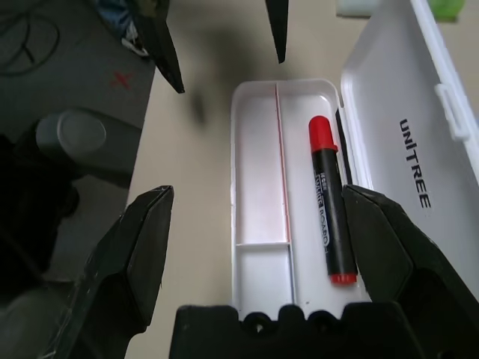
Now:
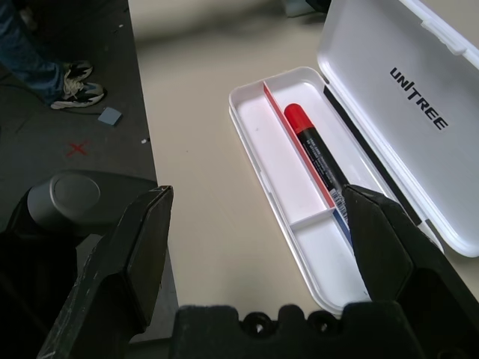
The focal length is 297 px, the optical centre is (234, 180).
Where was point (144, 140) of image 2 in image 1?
hidden
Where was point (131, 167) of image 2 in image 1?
hidden
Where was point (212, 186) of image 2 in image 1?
[186, 178]
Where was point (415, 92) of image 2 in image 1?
[414, 155]
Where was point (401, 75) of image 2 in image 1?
[408, 130]
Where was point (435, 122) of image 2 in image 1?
[421, 197]
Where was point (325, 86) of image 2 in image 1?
[338, 109]
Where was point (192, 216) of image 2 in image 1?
hidden
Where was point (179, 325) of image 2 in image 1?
on the gripper
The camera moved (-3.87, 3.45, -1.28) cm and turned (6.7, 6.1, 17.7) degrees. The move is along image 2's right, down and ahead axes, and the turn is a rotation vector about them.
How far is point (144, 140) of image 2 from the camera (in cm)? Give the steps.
In image 1: hidden, so can't triangulate
Depth by eye ≈ 120.5 cm
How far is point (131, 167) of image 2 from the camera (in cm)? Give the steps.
In image 1: hidden, so can't triangulate
Depth by eye ≈ 114.8 cm
